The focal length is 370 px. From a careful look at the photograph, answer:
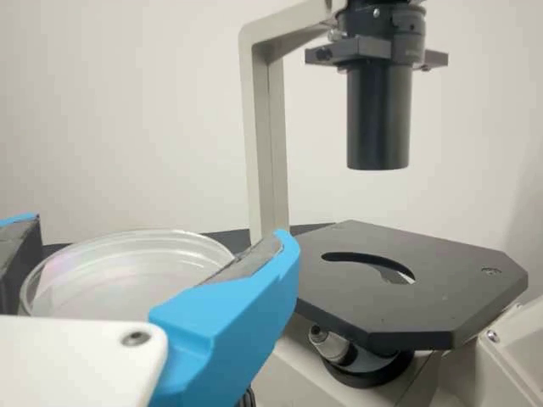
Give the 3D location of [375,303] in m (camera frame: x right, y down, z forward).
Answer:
(0.070, 0.068, 0.251)

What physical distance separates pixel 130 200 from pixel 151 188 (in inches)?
2.92

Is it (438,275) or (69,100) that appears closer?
(438,275)

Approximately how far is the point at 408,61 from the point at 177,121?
78.3cm

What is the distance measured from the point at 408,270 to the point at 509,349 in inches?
3.82

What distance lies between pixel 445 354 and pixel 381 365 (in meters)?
0.06

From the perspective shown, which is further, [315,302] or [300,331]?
[300,331]

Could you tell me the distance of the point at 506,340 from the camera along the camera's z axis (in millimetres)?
218

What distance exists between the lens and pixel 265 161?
0.41 metres

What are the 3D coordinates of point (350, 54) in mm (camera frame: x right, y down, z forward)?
(51, -96, 242)

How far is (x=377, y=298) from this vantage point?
0.841ft

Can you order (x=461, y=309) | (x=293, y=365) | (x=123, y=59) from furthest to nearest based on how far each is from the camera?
1. (x=123, y=59)
2. (x=293, y=365)
3. (x=461, y=309)

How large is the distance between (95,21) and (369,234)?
0.86 meters

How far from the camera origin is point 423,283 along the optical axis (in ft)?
0.90

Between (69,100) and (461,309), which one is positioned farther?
(69,100)

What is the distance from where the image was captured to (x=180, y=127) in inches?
37.95

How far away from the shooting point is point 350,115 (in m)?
0.29

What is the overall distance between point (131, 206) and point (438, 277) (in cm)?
92.7

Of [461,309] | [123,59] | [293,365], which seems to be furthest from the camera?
[123,59]

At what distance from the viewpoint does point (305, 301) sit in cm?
25.8

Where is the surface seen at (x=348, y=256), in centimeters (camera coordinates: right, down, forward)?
(7.5, 5.3, 36.2)

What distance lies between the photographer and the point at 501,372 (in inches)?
8.41

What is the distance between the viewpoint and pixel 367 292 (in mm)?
267
